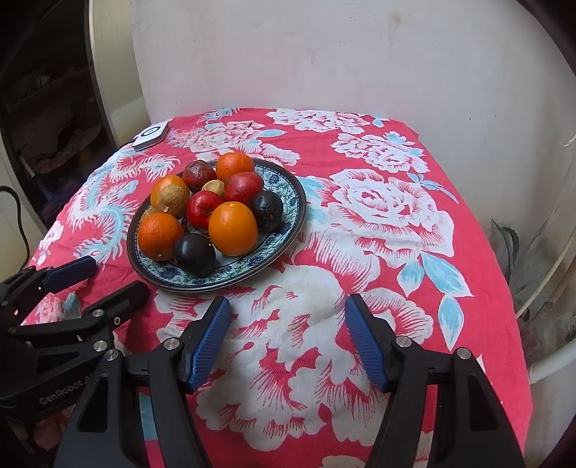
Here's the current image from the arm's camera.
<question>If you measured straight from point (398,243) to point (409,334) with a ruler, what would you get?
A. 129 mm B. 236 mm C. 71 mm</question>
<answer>C.</answer>
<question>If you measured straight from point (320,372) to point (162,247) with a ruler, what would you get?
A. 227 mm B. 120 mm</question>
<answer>B.</answer>
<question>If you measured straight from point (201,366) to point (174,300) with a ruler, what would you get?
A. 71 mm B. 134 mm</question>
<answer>A.</answer>
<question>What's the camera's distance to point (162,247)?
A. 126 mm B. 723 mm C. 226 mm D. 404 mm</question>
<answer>A.</answer>
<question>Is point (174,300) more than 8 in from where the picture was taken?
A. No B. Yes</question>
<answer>A.</answer>
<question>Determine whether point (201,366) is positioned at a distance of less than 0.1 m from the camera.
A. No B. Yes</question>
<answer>B.</answer>
